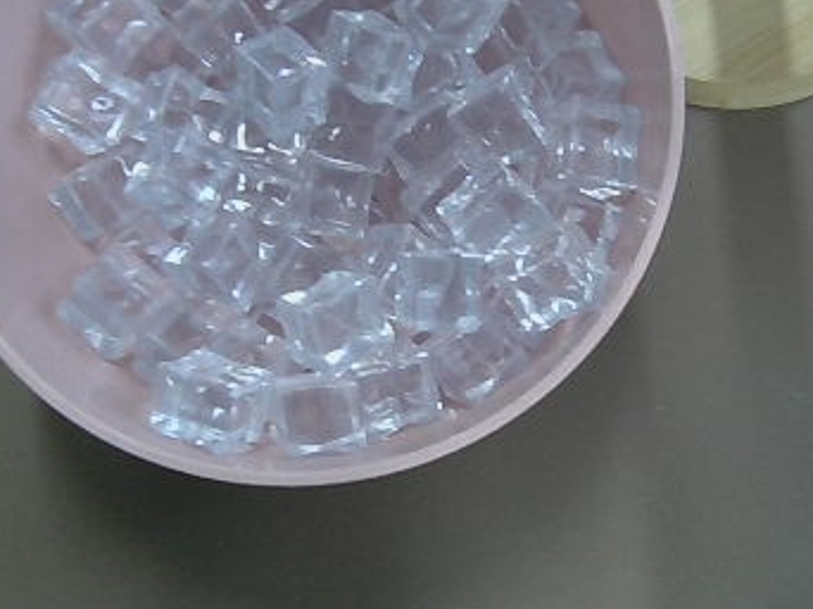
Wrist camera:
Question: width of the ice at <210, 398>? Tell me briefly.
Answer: The width across the ice at <210, 398> works out to 3.1 cm.

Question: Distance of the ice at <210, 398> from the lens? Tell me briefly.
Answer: The camera is separated from the ice at <210, 398> by 29.8 cm.

